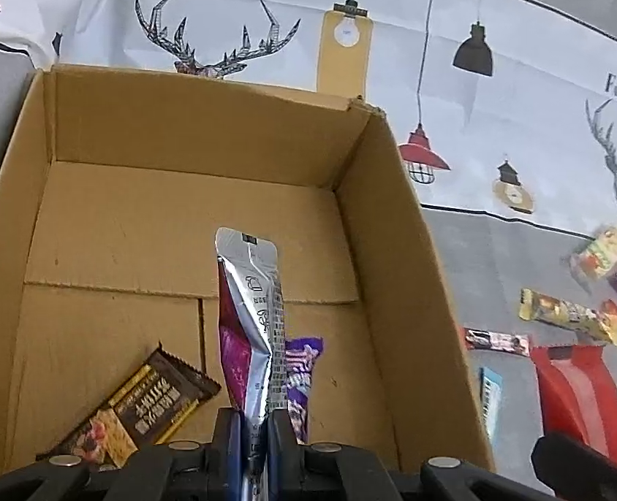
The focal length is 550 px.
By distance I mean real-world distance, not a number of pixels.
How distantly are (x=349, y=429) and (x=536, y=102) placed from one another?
533 millimetres

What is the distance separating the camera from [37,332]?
1.130ft

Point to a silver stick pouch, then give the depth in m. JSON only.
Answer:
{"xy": [252, 306], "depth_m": 0.150}

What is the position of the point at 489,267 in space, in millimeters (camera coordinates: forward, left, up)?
(565, -196, -16)

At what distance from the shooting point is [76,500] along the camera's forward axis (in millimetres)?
78

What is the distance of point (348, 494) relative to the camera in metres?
0.082

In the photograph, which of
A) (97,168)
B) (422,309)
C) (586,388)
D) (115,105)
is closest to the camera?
(586,388)

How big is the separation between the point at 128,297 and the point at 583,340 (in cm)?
46.7

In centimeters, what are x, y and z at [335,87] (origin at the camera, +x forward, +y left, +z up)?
(62.5, -3.5, 19.4)

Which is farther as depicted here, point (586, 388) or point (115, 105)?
point (115, 105)

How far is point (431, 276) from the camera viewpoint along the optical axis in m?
0.360

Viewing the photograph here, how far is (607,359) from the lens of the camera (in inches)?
21.00

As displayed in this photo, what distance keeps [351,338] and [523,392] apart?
18.8cm

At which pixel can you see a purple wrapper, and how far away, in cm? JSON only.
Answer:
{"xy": [303, 368], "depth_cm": 37.1}

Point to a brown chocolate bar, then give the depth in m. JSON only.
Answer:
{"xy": [142, 412], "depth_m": 0.319}

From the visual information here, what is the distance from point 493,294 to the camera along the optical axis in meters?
0.541

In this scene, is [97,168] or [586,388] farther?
[97,168]

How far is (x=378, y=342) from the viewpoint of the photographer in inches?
16.42

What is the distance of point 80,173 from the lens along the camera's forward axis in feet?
1.452

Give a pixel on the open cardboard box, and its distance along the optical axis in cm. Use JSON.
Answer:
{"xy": [373, 211], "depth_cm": 44.9}

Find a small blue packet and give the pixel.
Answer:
(490, 397)

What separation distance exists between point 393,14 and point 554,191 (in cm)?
31.3
